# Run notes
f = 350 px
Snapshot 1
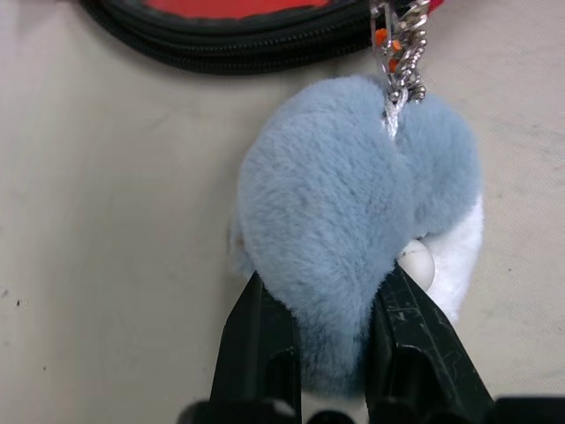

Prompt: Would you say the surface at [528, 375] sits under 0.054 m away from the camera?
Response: Nope

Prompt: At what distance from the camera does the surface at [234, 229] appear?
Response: 0.080 m

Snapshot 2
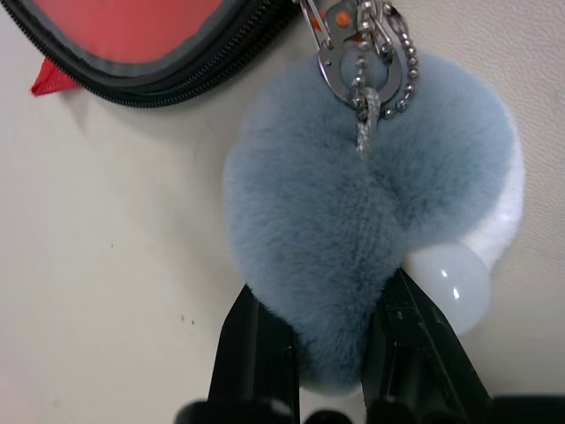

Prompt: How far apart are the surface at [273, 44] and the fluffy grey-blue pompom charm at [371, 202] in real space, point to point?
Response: 0.066 m

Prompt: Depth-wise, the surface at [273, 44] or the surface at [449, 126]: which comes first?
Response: The surface at [449, 126]

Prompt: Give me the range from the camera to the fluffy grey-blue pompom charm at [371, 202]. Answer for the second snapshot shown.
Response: 0.070 m

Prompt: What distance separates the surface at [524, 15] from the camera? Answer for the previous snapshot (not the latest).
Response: 0.110 m

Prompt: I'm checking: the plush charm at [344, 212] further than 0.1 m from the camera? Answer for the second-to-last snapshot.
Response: Nope

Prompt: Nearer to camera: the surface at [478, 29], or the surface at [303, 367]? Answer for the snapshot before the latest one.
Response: The surface at [303, 367]

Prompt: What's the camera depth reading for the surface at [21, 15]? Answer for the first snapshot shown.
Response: 0.142 m

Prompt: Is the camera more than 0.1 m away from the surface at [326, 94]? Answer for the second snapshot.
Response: Nope

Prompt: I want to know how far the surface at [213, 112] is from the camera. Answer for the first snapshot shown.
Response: 0.128 m

